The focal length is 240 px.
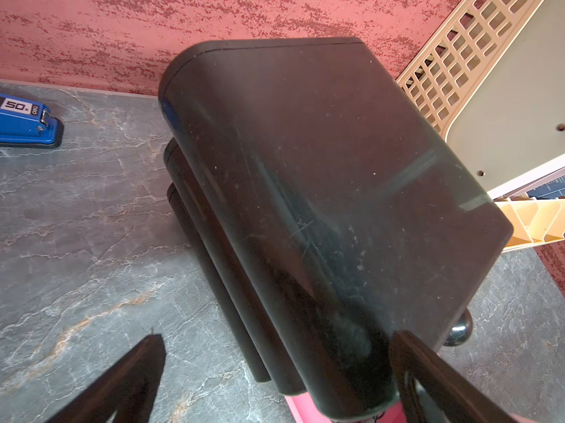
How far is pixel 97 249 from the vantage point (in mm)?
235

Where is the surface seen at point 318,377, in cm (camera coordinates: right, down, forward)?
(1.5, 6.6, 10.2)

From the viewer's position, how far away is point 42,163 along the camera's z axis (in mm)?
247

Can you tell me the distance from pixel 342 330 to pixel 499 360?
0.43 metres

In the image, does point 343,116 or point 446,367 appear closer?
point 446,367

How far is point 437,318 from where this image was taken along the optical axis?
0.380ft

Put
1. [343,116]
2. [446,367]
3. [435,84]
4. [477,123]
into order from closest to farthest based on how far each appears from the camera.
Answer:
[446,367]
[343,116]
[477,123]
[435,84]

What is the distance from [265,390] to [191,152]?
22.6 cm

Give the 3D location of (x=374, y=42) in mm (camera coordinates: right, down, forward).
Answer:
(144, -249, 374)

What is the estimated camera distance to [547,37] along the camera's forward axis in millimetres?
279

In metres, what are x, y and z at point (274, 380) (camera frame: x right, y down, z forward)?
(-0.005, 0.103, 0.155)

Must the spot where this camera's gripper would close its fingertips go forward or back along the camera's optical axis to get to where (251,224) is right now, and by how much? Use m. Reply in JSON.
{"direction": "forward", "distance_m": 0.022}

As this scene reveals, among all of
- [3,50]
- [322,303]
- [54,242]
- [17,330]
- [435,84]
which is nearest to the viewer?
[322,303]

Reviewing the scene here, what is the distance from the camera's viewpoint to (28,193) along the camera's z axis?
232 millimetres

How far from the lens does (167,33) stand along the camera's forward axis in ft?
0.95

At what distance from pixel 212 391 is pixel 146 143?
0.897 ft

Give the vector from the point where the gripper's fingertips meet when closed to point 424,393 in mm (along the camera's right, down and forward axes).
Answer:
(49, 7, -15)

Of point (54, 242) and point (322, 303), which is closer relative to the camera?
point (322, 303)

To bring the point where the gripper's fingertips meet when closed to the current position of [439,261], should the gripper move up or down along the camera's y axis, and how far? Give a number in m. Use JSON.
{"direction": "up", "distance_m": 0.024}

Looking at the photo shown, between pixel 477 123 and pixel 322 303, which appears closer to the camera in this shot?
pixel 322 303

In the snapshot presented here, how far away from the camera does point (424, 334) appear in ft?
0.36

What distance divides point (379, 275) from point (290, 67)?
132 mm

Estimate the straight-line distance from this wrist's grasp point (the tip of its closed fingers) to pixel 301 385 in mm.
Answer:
70

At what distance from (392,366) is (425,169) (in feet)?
0.41

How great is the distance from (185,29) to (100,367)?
0.35 meters

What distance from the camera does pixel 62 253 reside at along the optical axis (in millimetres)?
222

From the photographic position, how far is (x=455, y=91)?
365 mm
